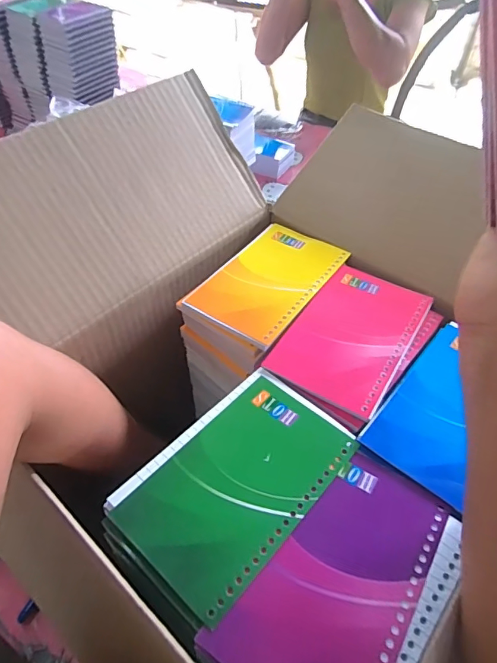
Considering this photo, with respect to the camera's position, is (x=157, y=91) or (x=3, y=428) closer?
(x=3, y=428)

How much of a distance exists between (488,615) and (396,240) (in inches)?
11.25

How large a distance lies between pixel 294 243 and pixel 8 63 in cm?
100.9

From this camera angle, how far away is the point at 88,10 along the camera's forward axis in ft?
2.96

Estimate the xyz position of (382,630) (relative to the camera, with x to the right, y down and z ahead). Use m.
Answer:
(0.063, 0.140, 0.214)

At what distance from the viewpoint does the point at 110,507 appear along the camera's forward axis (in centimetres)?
25.1

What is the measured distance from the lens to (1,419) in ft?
0.63

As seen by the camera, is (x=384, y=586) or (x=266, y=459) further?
(x=266, y=459)

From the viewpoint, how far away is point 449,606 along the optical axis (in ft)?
0.73

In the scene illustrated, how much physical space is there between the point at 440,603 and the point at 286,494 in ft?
0.29

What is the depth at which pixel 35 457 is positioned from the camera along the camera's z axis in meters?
0.25

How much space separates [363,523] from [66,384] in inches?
7.11

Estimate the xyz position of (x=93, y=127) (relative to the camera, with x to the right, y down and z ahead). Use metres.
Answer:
(-0.123, -0.162, 0.354)

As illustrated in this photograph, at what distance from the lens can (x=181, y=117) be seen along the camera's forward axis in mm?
398

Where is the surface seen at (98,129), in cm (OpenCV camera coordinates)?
(-11.9, -16.1, 35.6)

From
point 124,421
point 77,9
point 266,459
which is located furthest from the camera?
point 77,9

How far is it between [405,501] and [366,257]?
21.8 cm

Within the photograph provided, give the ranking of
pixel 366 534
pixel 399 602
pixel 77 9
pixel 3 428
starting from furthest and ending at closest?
pixel 77 9 → pixel 366 534 → pixel 399 602 → pixel 3 428

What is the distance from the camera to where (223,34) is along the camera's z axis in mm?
1830

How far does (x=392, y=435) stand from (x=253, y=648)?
141mm

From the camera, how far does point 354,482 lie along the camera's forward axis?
10.38 inches

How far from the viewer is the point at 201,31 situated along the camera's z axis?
6.096ft

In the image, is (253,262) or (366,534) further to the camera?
(253,262)
